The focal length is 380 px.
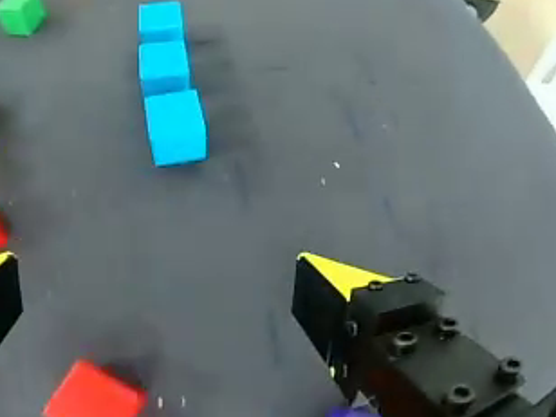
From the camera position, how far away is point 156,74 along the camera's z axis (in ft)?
0.675

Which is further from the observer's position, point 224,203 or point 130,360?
point 224,203

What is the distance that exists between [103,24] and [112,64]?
5.2cm

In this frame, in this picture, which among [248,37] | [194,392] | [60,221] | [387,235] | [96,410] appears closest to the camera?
[96,410]

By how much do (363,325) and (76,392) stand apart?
0.119m

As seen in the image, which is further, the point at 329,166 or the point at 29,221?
the point at 329,166

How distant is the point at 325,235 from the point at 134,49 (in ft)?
0.624

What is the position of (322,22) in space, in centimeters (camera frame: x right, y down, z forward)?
(4.4, -15.1, 29.2)

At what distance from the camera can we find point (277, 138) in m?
0.234

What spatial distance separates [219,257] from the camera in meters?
0.196

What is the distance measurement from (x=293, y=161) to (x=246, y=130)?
0.035 m

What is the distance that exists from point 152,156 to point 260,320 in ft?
0.371

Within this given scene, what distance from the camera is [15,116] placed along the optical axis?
0.686 feet

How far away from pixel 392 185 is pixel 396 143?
3.2 centimetres

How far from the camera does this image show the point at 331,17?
29.7cm

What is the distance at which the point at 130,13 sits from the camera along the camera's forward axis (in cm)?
26.8

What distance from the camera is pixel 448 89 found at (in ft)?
0.915

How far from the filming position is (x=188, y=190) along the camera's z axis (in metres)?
0.209

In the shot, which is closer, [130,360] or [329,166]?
[130,360]

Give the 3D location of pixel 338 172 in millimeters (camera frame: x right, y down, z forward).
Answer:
(37, -21, 230)

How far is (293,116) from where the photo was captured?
24.3cm

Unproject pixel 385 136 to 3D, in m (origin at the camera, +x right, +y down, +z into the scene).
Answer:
(0.074, -0.044, 0.248)

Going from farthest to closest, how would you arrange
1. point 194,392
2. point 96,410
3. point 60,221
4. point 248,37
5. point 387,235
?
point 248,37 > point 387,235 > point 60,221 > point 194,392 > point 96,410
